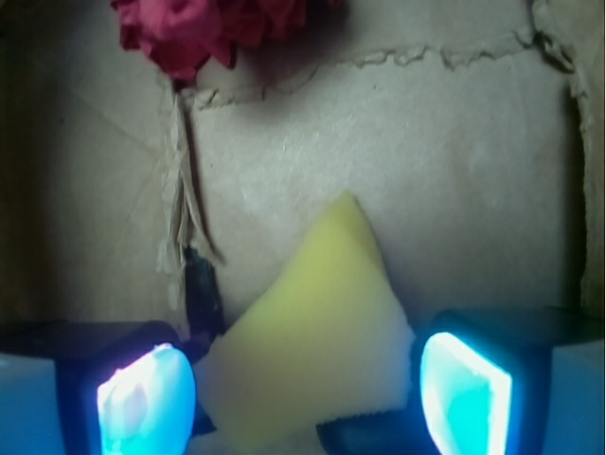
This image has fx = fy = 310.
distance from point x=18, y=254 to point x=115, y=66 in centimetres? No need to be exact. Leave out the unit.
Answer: 8
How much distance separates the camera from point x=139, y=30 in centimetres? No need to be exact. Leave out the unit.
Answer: 7
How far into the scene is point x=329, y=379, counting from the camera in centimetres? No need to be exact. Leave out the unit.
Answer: 8
